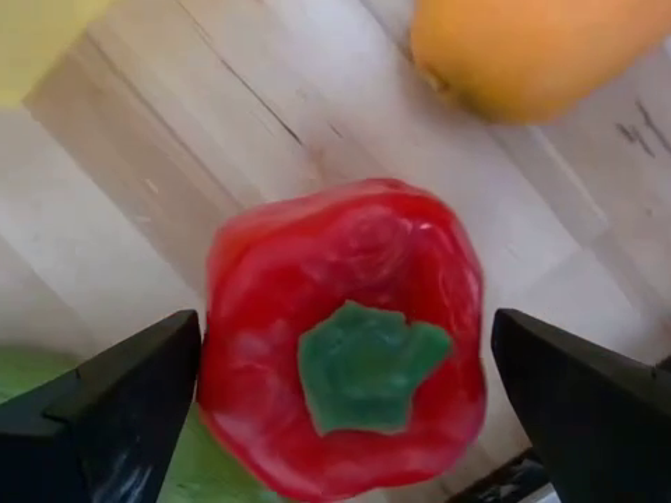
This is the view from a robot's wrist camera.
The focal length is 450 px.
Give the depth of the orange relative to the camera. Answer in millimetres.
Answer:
~105 mm.
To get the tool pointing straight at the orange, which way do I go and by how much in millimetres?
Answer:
47 mm to the right, then 63 mm up.
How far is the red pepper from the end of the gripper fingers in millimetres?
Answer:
~17 mm.
